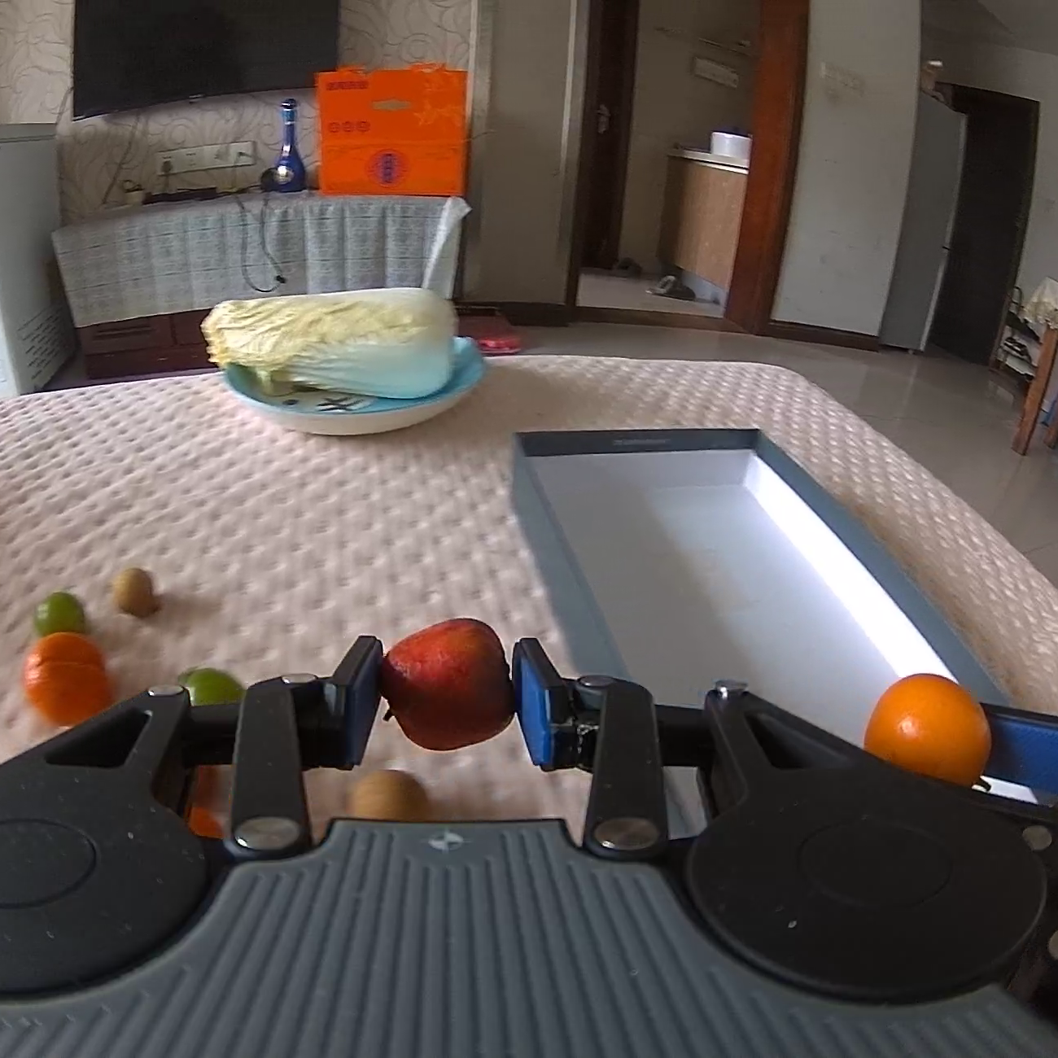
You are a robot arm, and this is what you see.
Let me know the depth of the quilted cover at pixel <280, 545>.
Answer:
It's 31.6 cm away.
Can I get the width of the red apple?
Answer:
About 2.8 cm.
Can you tell me which is farther away, the box at pixel <393, 130> or the red apple?
Answer:
That's the box.
